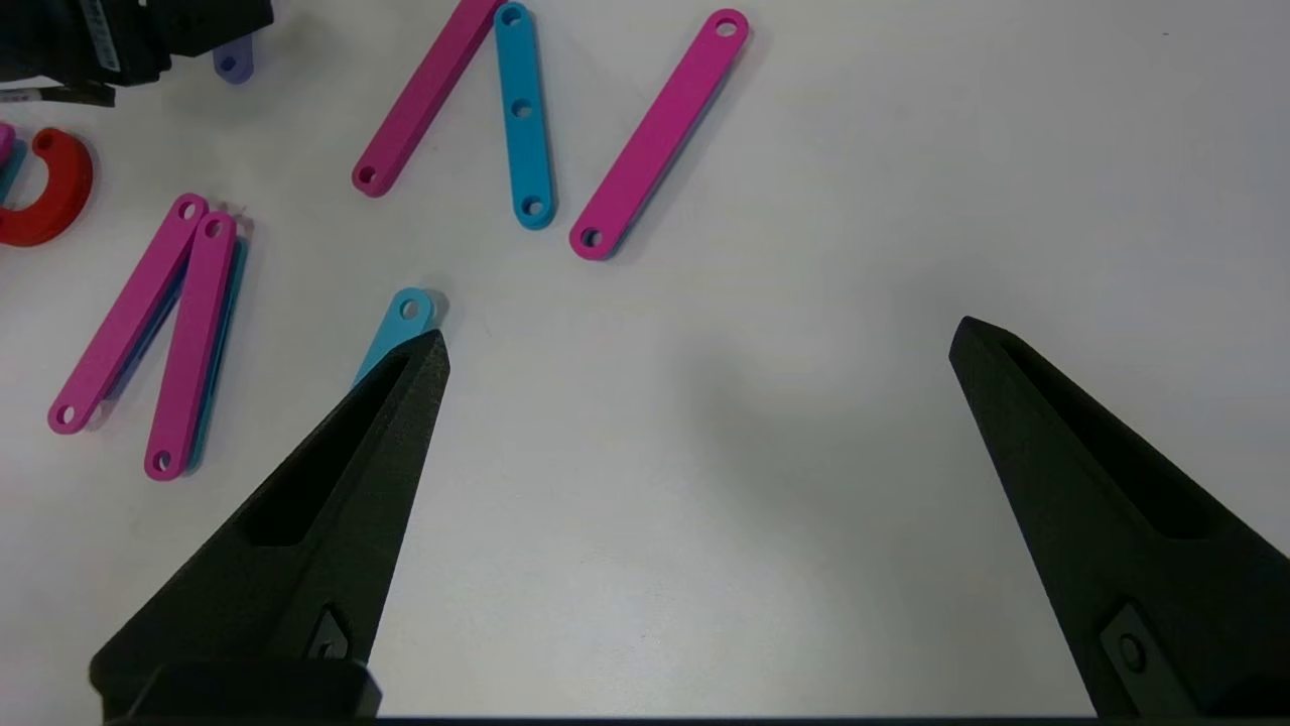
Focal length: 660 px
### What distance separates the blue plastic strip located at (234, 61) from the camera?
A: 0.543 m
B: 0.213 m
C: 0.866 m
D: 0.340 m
D

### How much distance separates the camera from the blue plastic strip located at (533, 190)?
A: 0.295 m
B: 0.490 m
A

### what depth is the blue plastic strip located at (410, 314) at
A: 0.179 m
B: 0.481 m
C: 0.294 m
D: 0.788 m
C

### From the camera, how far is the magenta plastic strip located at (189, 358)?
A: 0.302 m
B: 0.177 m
A

